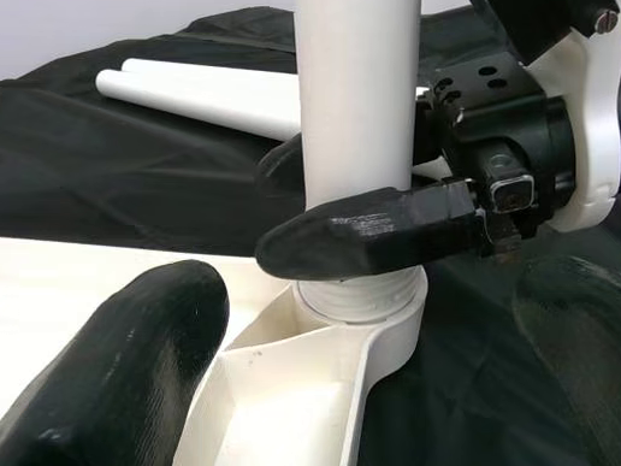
Relative to the point at x=131, y=384, how far back does the point at x=321, y=72 sit?
A: 1.6 inches B: 3.2 inches
B: 3.2 inches

Compute the depth of the corner socket near x=356, y=311 in camera coordinates.
A: 6.9 inches B: 10.5 inches C: 4.5 inches
A: 6.9 inches

which one is more distant the point at x=414, y=308 or the point at x=339, y=98
A: the point at x=339, y=98 B: the point at x=414, y=308
B: the point at x=414, y=308

Report the point-to-point distance between the point at x=469, y=353 and the corner socket near x=356, y=311.
A: 2.4 inches B: 0.5 inches C: 0.2 inches D: 1.1 inches
A: 2.4 inches

